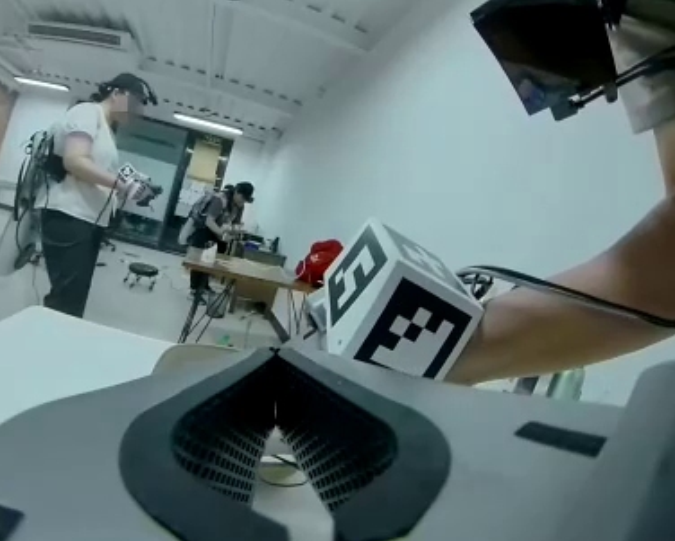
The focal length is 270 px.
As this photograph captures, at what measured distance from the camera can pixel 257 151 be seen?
4264 millimetres

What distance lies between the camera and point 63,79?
2.40 metres

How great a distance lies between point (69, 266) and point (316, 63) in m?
3.12

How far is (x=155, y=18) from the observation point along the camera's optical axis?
5.557 ft

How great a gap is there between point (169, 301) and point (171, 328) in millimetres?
622

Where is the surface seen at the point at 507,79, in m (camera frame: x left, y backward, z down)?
(-0.763, -0.935, -0.749)

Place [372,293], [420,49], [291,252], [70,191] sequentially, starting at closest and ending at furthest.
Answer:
[372,293], [70,191], [420,49], [291,252]

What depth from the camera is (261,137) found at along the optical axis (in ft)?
14.05

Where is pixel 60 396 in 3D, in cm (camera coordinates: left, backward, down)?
(28.8, -19.8, 15.8)

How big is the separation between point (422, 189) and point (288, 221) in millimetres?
2139

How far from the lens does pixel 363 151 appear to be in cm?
194.1

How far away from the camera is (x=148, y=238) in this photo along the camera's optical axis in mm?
3669

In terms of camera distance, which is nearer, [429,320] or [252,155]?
[429,320]

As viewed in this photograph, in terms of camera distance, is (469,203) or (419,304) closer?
(419,304)

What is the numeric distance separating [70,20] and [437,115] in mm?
4185

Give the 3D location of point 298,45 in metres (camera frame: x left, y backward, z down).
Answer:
(0.300, -2.265, -2.350)

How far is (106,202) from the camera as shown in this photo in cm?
92.1

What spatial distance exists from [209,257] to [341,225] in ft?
3.37

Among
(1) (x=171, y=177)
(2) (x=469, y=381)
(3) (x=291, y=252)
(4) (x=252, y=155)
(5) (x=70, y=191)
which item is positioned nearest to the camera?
(2) (x=469, y=381)

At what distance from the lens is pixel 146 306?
7.126ft

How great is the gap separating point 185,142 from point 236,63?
174.2 cm

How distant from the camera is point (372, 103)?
1.90m

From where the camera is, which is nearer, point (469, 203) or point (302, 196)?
point (469, 203)
